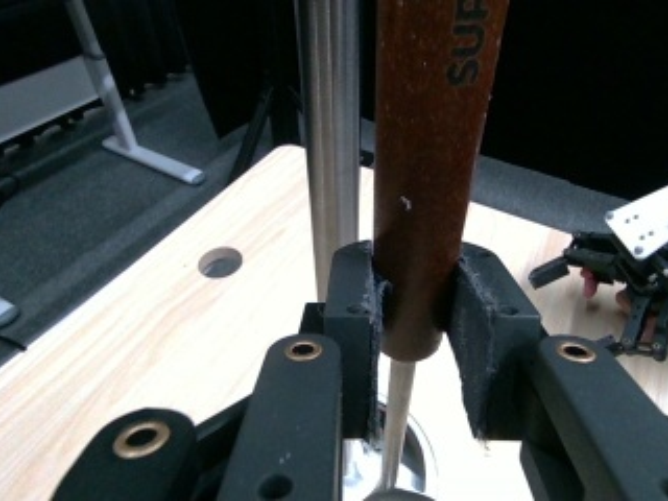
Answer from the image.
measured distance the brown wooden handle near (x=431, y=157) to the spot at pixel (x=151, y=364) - 43 centimeters
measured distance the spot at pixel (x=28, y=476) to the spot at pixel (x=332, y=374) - 42 centimeters
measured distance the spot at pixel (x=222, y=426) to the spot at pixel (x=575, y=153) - 159 centimeters
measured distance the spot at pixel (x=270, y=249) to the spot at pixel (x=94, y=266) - 116 centimeters
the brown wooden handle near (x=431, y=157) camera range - 8 centimeters
